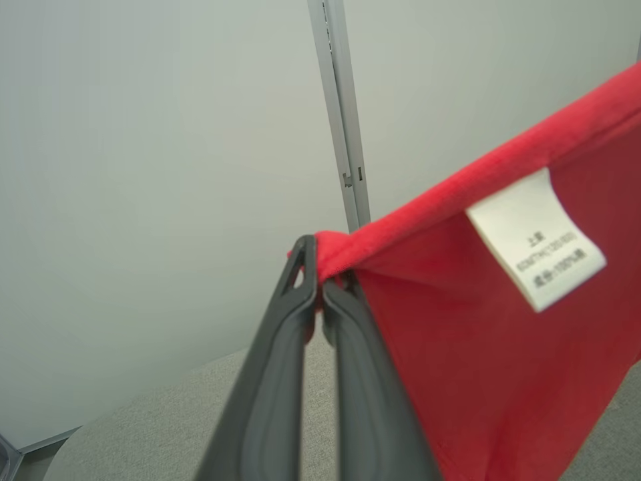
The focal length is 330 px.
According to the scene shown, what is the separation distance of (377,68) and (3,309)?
0.90 metres

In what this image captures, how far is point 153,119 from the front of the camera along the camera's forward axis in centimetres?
56.5

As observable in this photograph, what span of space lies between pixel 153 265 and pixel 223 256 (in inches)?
5.65

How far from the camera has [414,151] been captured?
0.80 metres

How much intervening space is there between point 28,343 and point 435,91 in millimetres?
1041

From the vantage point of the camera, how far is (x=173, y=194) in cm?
62.7

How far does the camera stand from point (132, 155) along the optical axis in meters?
0.57

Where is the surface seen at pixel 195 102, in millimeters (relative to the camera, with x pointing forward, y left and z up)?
(580, 229, 254)

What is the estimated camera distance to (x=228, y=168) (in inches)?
25.48

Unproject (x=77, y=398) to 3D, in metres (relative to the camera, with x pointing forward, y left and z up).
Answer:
(0.707, 0.551, -0.360)

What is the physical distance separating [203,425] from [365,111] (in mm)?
654

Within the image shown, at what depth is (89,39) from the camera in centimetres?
48.5

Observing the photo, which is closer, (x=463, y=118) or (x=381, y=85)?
(x=381, y=85)

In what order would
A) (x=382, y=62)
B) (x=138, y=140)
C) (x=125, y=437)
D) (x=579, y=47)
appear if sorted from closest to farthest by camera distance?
(x=125, y=437)
(x=138, y=140)
(x=382, y=62)
(x=579, y=47)

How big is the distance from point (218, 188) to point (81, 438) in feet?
1.50

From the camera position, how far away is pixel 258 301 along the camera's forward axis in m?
0.78

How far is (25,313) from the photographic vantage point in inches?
23.88

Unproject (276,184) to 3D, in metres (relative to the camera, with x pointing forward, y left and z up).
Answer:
(0.697, 0.096, 0.121)

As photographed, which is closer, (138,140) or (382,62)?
(138,140)

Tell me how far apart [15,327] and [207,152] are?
0.52 metres

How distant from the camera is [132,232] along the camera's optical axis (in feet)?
2.05

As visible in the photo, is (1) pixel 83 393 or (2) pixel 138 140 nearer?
(2) pixel 138 140

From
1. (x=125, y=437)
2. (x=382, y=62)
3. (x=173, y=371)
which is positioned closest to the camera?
(x=125, y=437)
